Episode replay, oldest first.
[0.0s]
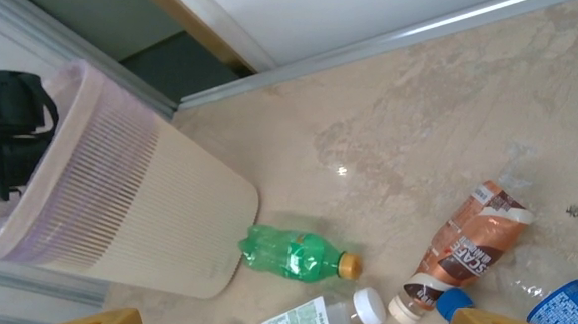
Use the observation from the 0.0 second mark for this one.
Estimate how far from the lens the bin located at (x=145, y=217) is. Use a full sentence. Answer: The bin located at (x=145, y=217) lies at roughly 448 millimetres from the camera.
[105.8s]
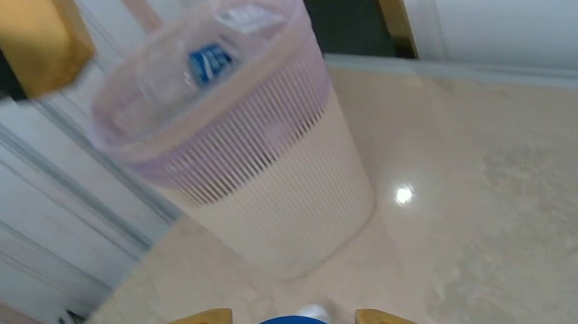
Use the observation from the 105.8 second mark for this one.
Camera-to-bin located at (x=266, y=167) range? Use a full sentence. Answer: The camera sees the bin located at (x=266, y=167) at a depth of 394 millimetres.
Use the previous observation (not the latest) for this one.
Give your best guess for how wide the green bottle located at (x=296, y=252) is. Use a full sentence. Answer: The width of the green bottle located at (x=296, y=252) is 58 millimetres.
